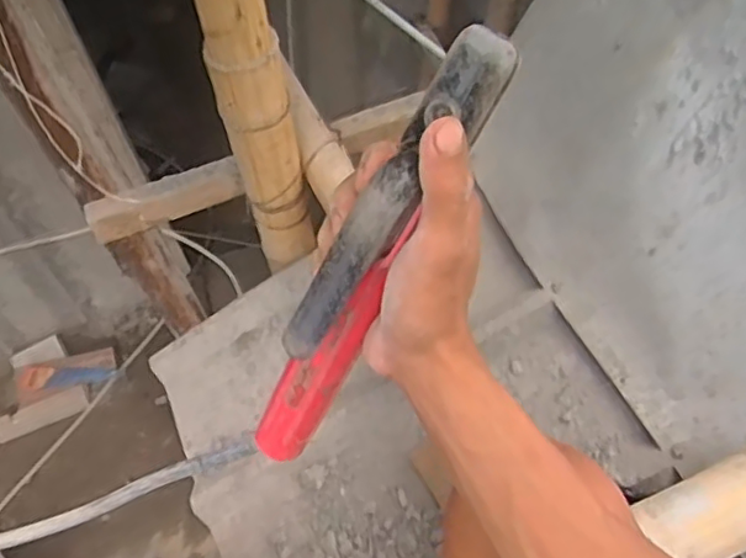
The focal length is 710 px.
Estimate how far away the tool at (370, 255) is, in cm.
34.7
